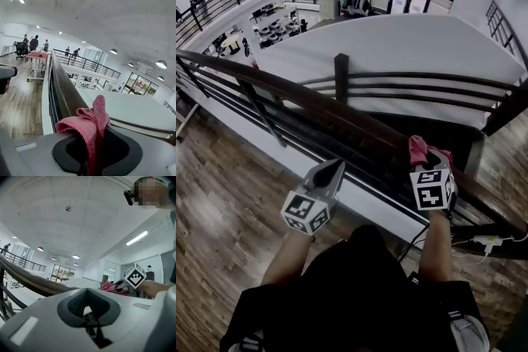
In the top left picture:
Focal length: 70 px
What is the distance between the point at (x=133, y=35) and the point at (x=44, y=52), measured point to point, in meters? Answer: 4.055m
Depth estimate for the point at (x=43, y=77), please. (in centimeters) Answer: 198.2cm
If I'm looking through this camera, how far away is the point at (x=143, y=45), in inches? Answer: 100.5in
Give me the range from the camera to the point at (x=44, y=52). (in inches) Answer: 97.7in
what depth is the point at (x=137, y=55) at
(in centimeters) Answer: 384.6cm
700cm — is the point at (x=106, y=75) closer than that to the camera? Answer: yes
